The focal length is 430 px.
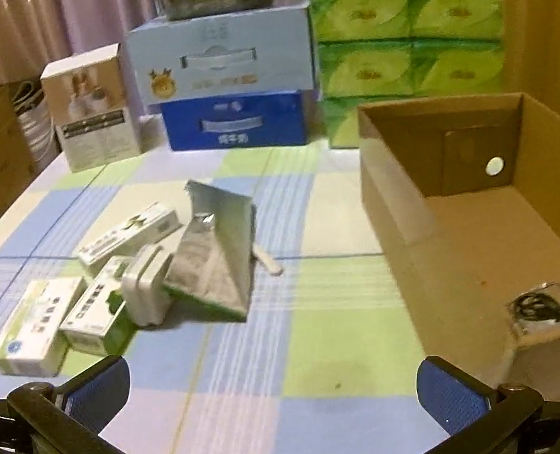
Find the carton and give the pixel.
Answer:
(398, 224)

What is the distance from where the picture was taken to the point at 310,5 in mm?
528

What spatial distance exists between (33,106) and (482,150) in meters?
1.549

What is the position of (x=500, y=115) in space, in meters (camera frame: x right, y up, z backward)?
(0.254, 0.132, -0.453)

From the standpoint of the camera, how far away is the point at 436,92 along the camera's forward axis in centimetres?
55.7

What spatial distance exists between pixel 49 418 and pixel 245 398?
27.0 cm

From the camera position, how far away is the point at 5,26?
59.06 inches

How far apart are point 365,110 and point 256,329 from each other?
245 millimetres

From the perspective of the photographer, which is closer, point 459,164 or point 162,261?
point 162,261

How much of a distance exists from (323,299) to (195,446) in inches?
7.06

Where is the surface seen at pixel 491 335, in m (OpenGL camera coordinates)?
(0.108, -0.054, -0.201)

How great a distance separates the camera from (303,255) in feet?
1.501

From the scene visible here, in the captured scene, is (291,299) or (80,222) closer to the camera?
(291,299)

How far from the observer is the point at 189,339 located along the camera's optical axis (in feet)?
1.242

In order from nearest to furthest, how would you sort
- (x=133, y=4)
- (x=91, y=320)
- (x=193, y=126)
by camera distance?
(x=91, y=320), (x=193, y=126), (x=133, y=4)

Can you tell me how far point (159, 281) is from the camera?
0.377 metres

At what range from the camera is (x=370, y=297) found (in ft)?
1.301

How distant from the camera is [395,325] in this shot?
0.364 meters
